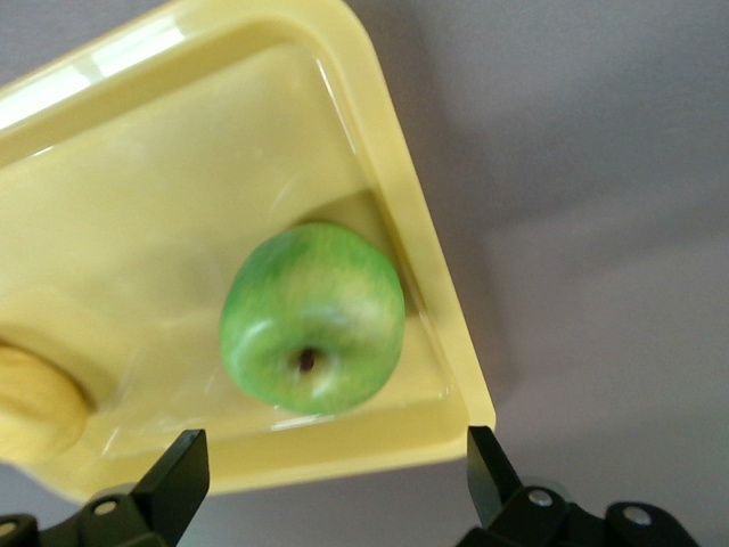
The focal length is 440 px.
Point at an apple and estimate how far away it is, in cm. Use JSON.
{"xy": [313, 317], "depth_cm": 16.7}
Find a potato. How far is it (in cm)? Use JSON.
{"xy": [35, 399], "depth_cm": 27.3}
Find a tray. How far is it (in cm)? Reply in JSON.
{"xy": [172, 227], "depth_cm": 22.3}
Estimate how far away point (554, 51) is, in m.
0.166
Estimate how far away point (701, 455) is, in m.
0.300
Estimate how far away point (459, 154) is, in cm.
19.2
